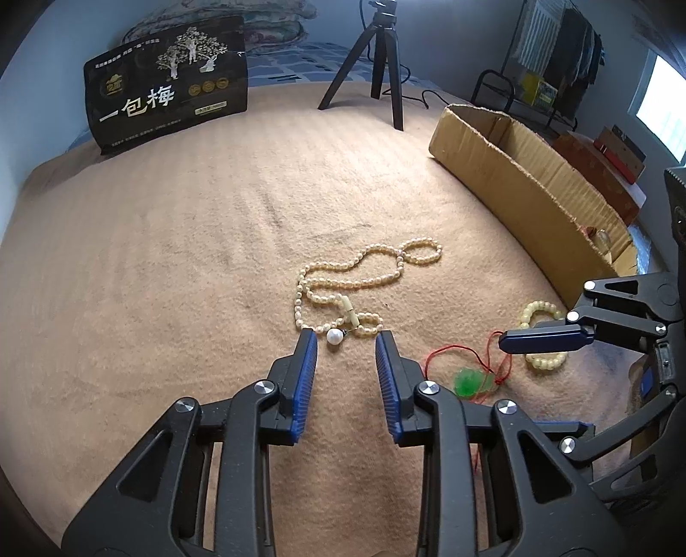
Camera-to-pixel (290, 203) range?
0.198 m
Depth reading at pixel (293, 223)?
0.186 m
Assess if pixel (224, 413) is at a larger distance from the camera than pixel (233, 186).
no
